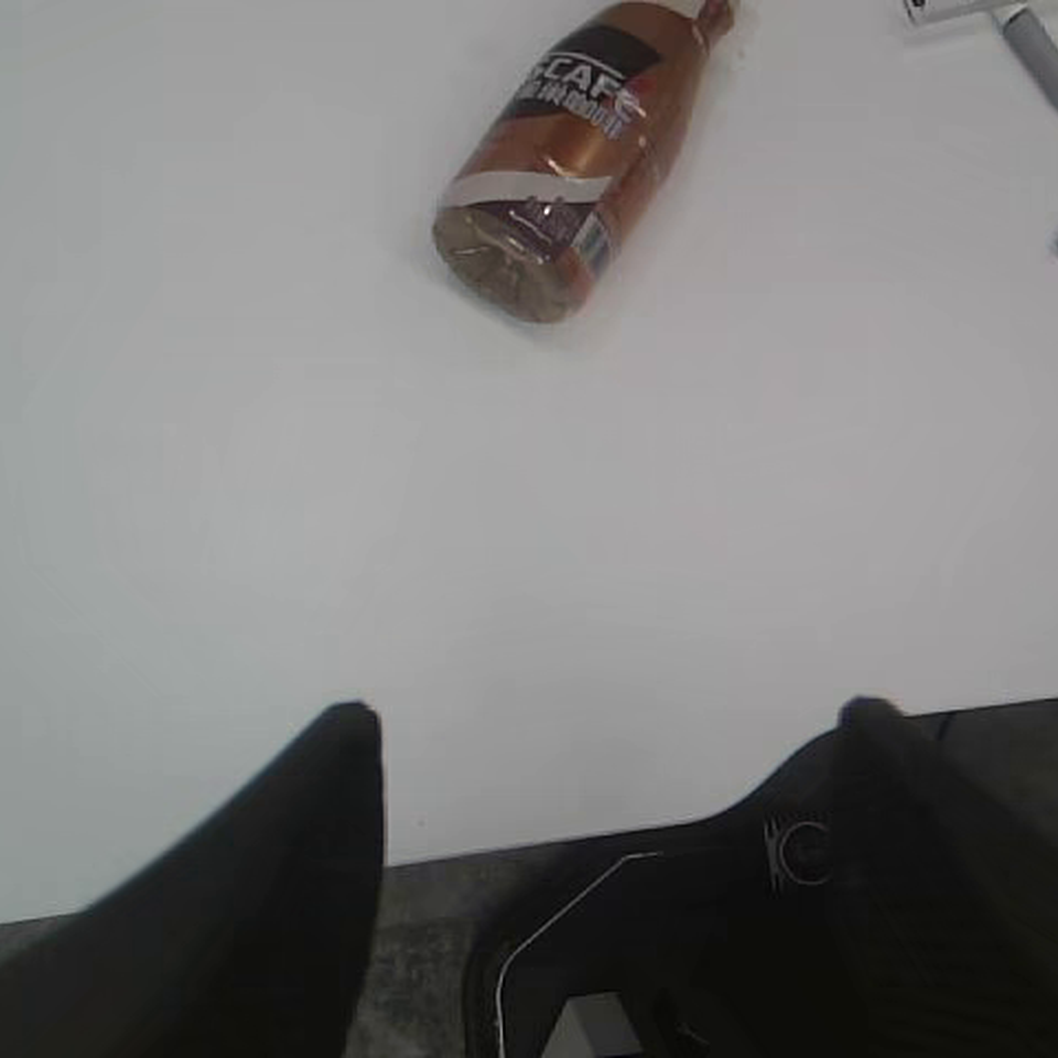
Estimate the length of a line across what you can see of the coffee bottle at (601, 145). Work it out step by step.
True span ≈ 5.7 cm
Edge pixels: (518, 88), (660, 185)
Span in pixels = √((660 - 518)² + (185 - 88)²) = 172 px
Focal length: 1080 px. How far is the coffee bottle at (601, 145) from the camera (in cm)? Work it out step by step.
Depth = focal length × true span / span in pixels = 1080 × 5.7 / 172 = 35.8 cm
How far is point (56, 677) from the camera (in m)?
0.343
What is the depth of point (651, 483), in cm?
38.3
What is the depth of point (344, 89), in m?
0.400
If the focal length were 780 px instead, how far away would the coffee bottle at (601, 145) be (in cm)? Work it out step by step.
Depth = focal length × true span / span in pixels = 780 × 5.7 / 172 = 25.8 cm
